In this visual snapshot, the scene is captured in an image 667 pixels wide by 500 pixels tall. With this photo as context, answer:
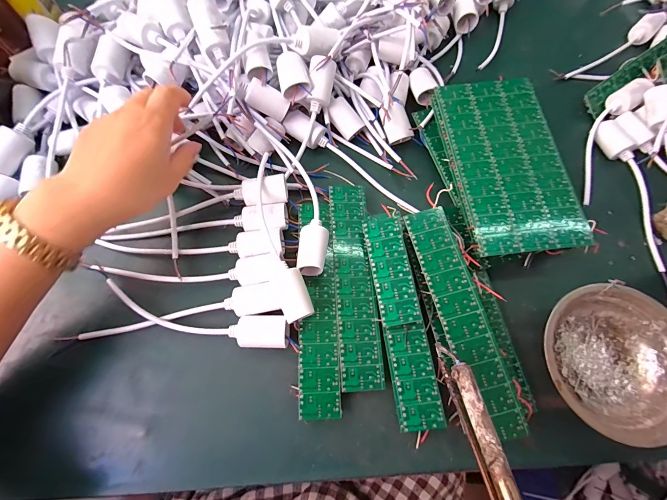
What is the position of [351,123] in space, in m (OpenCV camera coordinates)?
(0.021, -0.146, 0.377)

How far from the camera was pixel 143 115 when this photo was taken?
0.258 metres

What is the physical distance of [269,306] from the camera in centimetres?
29.5

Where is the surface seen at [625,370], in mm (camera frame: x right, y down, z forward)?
(278, 115, 312)

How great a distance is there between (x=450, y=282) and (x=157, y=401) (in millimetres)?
282

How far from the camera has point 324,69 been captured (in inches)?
13.57

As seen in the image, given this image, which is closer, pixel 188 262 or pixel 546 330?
pixel 546 330

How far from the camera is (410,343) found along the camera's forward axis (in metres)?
0.302

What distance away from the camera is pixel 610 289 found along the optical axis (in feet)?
0.980

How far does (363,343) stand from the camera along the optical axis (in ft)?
0.986

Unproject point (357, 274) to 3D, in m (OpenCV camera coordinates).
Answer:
(0.024, 0.024, 0.321)

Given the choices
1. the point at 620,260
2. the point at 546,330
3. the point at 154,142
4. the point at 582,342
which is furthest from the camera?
the point at 620,260

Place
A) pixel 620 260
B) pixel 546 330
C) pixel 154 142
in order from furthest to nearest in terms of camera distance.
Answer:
pixel 620 260 > pixel 546 330 > pixel 154 142

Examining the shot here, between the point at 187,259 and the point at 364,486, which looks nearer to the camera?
the point at 187,259

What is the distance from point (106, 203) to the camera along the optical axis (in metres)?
0.239

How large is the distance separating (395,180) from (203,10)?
25.6 cm

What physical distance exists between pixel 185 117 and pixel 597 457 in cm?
49.4

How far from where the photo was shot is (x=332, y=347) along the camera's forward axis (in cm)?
29.8

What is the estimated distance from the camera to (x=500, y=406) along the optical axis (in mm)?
268

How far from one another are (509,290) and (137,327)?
1.222 ft

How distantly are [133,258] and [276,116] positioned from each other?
0.687 feet

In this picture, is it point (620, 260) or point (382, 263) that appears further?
point (620, 260)

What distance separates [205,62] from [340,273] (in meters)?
0.257
